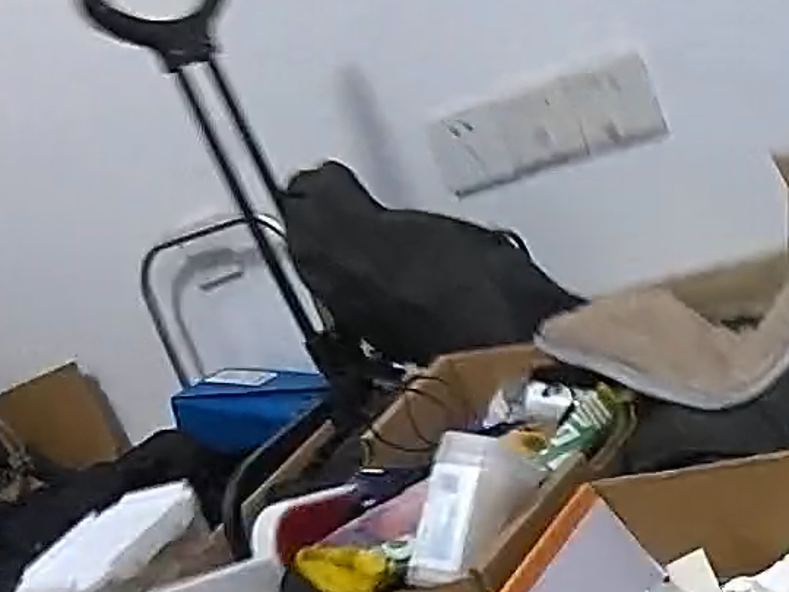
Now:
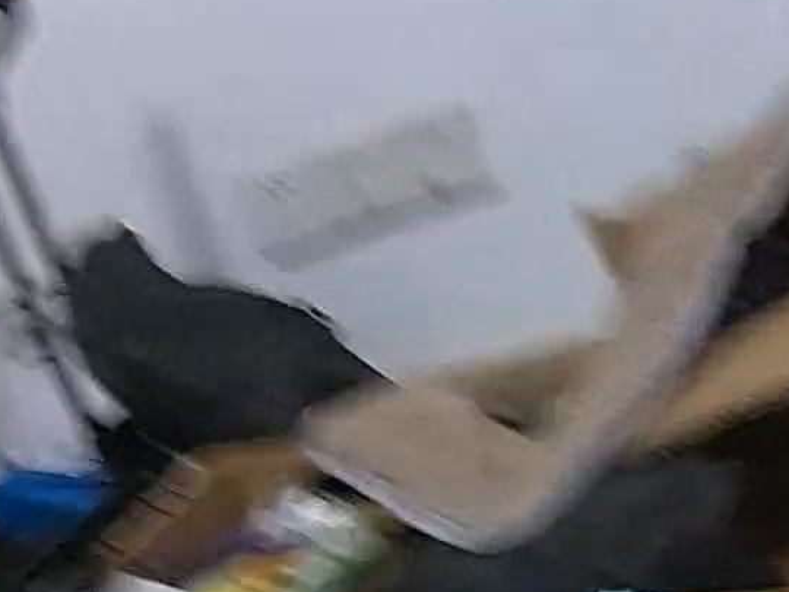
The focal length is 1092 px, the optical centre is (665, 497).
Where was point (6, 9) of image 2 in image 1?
out of view
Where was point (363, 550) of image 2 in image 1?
[596, 418]
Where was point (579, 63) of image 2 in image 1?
[737, 23]
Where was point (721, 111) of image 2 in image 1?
out of view
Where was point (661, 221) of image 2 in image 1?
out of view
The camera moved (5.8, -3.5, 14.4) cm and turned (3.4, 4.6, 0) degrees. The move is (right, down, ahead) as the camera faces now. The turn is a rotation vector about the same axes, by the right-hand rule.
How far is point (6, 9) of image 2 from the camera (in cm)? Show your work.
Match in image 1: out of view, so can't triangulate
Estimated depth ≈ 72.2 cm
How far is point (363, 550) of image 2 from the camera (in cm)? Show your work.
Match in image 1: (596, 418)
Lens distortion: too large to triangulate
Estimated depth ≈ 54.0 cm
